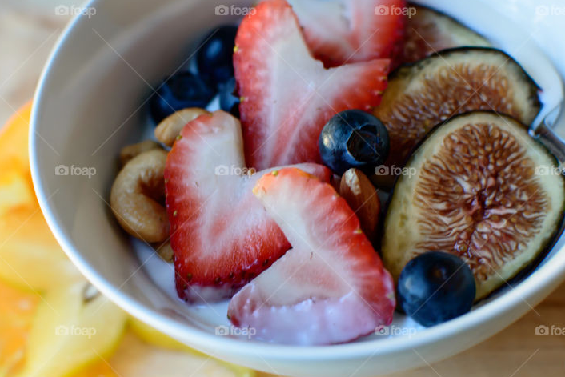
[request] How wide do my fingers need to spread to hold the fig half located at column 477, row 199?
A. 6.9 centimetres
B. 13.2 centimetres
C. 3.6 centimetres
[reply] C.
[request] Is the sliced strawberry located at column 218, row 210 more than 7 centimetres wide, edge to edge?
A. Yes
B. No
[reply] B.
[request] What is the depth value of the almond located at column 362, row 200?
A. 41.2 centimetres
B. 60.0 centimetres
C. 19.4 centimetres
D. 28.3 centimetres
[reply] C.
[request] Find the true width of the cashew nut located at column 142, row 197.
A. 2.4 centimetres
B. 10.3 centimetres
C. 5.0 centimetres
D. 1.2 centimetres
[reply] D.
